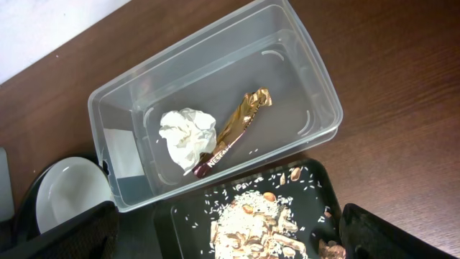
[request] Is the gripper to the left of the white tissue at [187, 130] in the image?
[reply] no
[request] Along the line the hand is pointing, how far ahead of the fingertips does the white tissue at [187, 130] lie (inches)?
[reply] 9.8 inches or so.
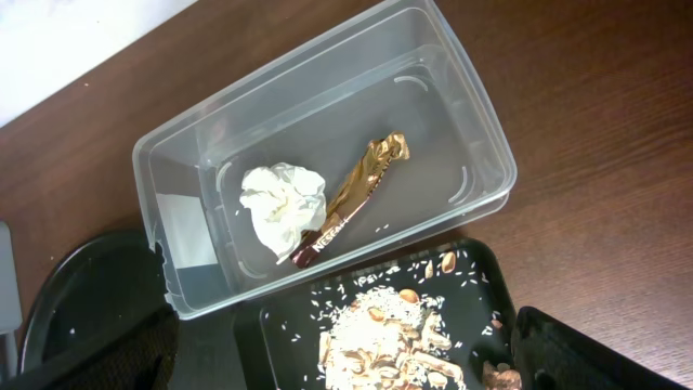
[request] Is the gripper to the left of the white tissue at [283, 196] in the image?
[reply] no
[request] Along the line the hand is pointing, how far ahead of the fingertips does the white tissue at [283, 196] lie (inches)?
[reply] 9.8 inches or so.
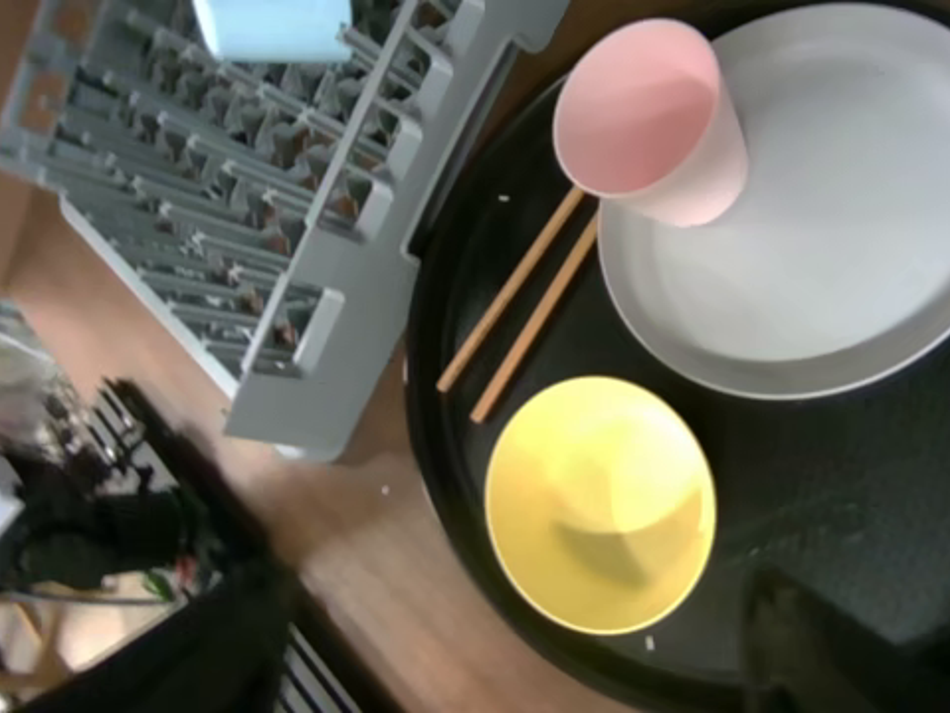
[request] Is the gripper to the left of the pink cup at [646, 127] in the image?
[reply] yes
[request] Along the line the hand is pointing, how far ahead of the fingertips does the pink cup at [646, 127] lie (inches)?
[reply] 10.7 inches or so.
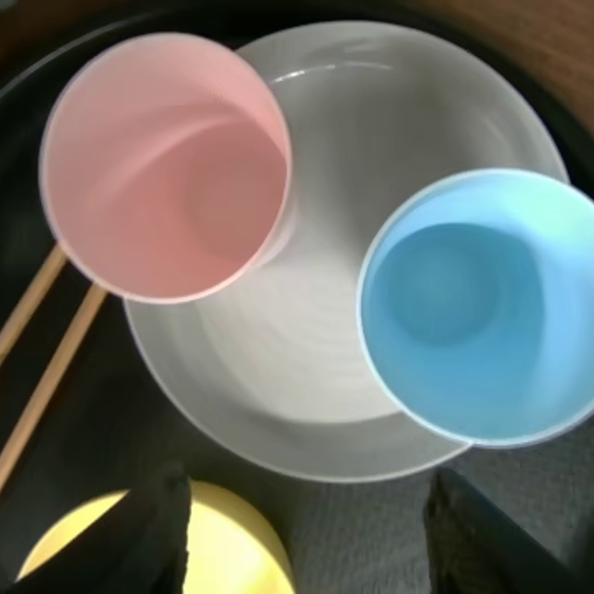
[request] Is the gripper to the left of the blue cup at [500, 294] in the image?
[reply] yes
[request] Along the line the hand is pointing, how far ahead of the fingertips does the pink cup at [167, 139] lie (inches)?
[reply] 5.3 inches or so.
